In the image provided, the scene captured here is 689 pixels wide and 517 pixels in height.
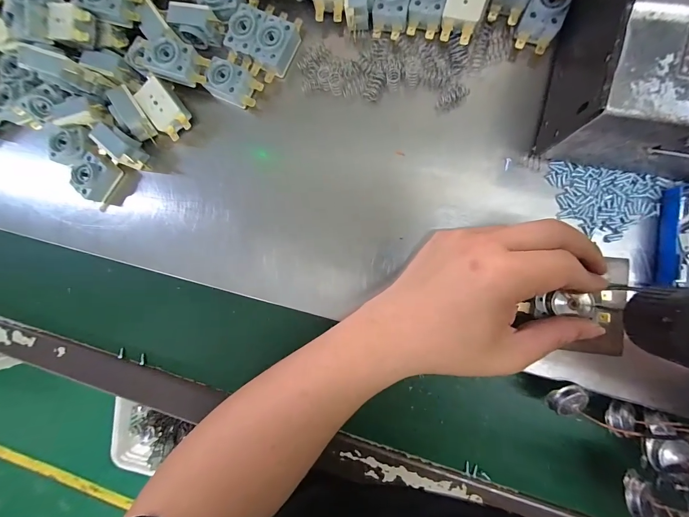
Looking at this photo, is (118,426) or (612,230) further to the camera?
(118,426)

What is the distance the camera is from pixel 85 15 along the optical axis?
24.2 cm

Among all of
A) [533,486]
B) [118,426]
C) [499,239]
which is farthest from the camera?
[118,426]

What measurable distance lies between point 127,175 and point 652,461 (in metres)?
0.472

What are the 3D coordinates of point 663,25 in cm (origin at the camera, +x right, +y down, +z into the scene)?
(15.4, -11.3, 14.8)

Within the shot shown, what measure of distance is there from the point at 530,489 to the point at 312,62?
0.392 metres

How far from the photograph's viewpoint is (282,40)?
0.244m

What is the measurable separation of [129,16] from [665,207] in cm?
43.8

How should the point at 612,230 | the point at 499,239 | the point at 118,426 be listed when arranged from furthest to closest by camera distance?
the point at 118,426, the point at 612,230, the point at 499,239

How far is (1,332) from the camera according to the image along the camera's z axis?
0.341 metres

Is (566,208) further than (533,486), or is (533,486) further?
(533,486)

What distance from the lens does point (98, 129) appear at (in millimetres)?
259

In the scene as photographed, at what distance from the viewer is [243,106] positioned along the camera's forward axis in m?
0.261

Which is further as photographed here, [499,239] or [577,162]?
[577,162]

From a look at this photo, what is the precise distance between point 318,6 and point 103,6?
0.173 meters

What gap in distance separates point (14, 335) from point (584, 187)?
563mm

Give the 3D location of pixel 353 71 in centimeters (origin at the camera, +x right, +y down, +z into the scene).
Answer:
(0.7, -15.0, 24.3)

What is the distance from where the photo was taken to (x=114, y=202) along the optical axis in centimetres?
29.3

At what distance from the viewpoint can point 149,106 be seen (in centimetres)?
25.6

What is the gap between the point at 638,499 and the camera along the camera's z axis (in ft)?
0.658

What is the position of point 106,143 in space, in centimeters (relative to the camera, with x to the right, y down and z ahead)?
(-20.1, -9.7, 25.7)

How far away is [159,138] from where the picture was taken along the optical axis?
0.908 ft

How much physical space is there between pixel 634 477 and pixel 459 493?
0.395ft
